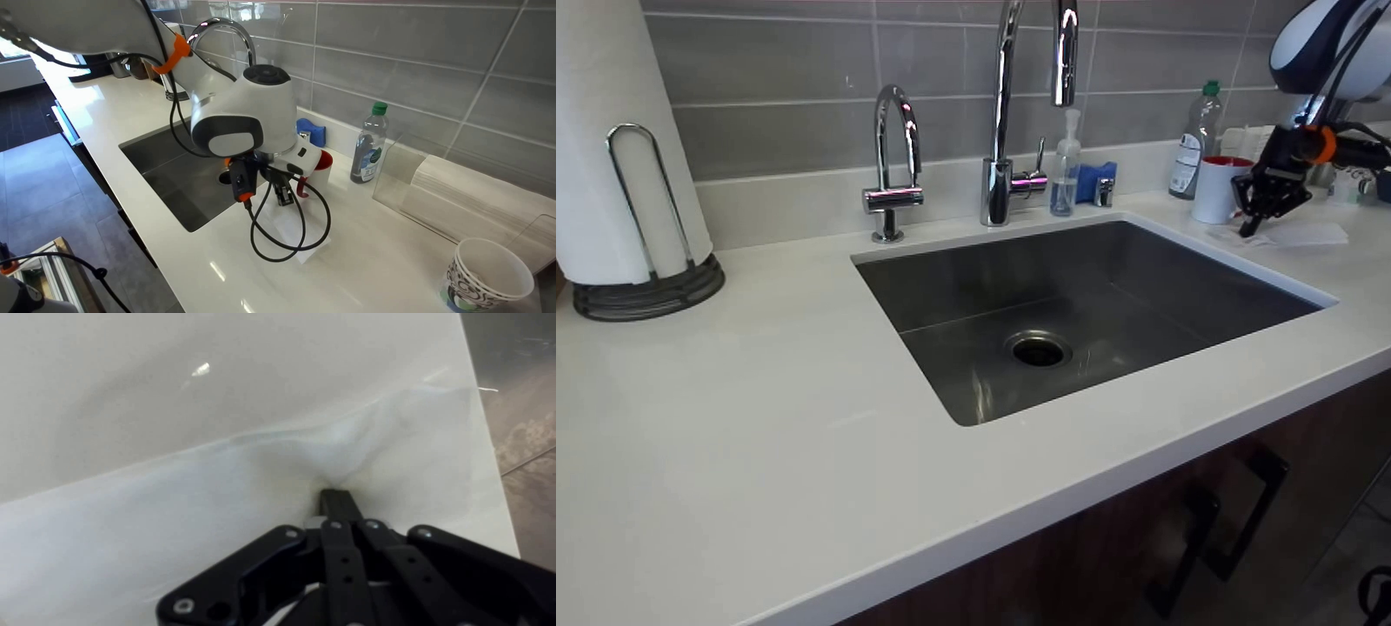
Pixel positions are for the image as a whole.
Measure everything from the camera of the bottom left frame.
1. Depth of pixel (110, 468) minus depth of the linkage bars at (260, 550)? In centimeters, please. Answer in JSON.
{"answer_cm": 4}
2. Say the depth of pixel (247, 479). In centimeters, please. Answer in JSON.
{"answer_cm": 16}
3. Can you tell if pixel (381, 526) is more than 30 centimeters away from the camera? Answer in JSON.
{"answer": false}
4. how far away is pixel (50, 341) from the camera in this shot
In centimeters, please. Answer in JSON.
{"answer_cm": 12}
